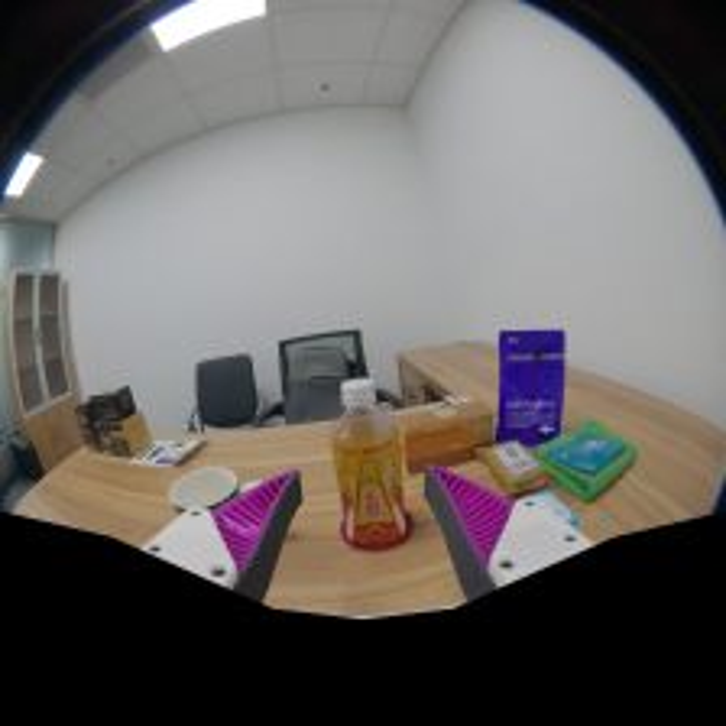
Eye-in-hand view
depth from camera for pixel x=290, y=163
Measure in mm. 1436 mm
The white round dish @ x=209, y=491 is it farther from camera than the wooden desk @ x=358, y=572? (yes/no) yes
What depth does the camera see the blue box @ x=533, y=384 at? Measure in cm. 40.6 cm
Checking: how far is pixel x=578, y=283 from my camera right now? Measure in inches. 28.4 in
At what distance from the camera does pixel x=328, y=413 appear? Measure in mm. 1195 mm
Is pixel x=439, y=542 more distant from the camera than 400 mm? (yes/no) no
